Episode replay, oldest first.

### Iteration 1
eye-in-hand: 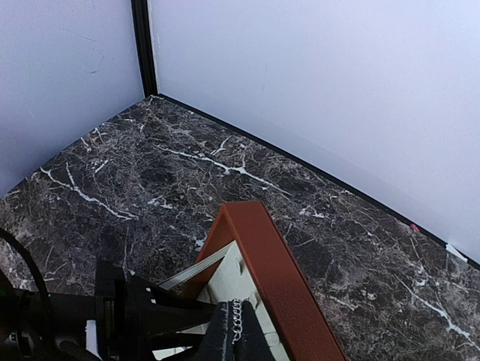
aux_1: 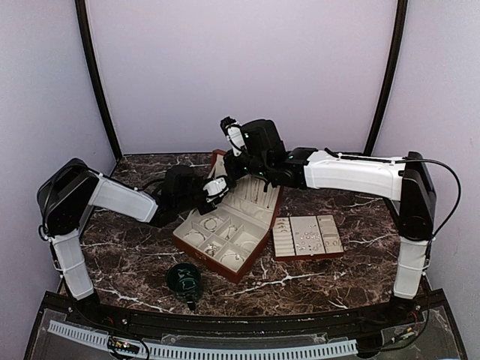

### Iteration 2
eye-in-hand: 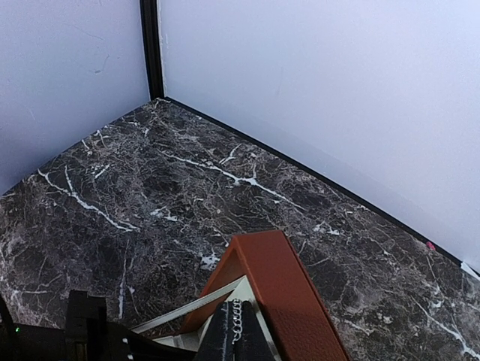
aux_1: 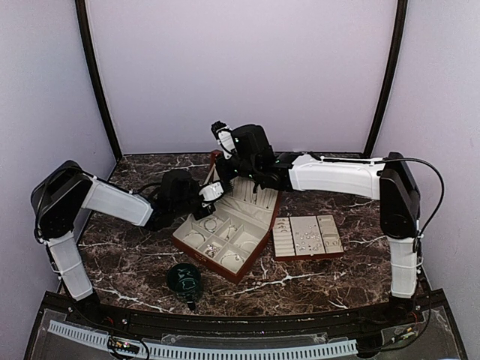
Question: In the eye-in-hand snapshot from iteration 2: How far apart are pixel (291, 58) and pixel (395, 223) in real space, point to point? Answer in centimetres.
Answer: About 34.6 cm

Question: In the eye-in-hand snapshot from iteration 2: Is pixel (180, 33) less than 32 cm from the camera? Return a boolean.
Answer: False

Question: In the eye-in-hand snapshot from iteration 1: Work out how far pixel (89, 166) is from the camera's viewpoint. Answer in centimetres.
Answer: About 46.2 cm

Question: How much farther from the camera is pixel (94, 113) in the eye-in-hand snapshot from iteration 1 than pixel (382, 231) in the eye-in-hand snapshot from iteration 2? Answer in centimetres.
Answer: 20.3 cm

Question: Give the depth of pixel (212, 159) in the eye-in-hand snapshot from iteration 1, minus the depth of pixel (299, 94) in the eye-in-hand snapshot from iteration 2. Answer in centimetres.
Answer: 7.0 cm

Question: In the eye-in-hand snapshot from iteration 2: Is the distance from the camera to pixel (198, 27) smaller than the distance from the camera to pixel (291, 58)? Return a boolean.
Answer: False

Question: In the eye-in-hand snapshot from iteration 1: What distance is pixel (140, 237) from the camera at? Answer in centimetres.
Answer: About 36.9 cm

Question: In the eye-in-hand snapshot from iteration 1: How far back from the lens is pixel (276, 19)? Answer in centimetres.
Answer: About 37.0 cm

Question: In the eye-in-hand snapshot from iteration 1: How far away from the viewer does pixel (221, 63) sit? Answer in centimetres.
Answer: About 50.0 cm

